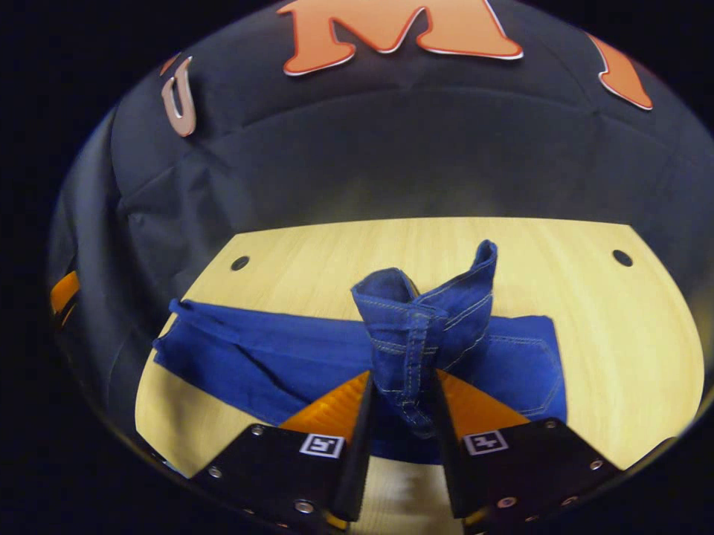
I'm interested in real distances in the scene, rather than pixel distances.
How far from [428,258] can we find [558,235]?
29.1 cm

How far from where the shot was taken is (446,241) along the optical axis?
417 millimetres

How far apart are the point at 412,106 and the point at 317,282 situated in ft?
1.190

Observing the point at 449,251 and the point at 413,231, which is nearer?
the point at 449,251

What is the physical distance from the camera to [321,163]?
1.325 ft

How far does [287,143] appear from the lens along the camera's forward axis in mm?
374

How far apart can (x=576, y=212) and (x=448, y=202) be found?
11.63 inches

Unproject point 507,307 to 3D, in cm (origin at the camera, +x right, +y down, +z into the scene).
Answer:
(19.9, 6.0, 26.9)

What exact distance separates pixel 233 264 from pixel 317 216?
26.0 cm

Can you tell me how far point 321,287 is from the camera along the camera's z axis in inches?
15.64

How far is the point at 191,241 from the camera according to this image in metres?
0.529

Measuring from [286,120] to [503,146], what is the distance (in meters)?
0.369

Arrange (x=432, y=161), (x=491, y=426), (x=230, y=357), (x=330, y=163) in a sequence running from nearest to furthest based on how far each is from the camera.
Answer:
(x=491, y=426) < (x=230, y=357) < (x=432, y=161) < (x=330, y=163)

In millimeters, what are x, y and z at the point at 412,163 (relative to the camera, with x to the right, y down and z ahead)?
(88, -205, 368)

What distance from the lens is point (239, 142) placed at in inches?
14.74

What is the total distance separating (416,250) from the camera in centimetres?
41.3

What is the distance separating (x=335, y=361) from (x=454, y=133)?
1.334 ft

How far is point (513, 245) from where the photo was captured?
363 millimetres

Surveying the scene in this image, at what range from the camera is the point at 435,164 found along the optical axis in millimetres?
360

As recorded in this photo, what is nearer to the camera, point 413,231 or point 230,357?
point 230,357

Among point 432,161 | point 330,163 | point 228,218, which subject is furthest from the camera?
point 228,218

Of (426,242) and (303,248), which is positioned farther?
(303,248)

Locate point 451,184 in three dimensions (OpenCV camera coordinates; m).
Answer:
(0.166, -0.173, 0.386)
